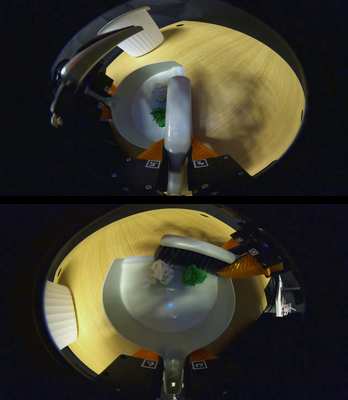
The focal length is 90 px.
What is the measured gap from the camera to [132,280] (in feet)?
0.495

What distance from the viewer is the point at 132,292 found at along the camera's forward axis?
15.2cm

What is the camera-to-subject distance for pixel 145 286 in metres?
0.157

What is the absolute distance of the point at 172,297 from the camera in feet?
0.542

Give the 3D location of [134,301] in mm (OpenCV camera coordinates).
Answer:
(-74, -4, 151)

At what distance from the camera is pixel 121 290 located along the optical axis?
0.473ft

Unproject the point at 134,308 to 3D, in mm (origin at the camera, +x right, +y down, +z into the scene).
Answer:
(-74, 9, 150)

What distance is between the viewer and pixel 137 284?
0.153 meters

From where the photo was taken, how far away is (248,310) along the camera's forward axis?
0.226m

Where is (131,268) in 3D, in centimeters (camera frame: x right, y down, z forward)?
(-8.5, -8.0, 14.7)

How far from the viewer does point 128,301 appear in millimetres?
148

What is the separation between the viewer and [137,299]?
153 millimetres
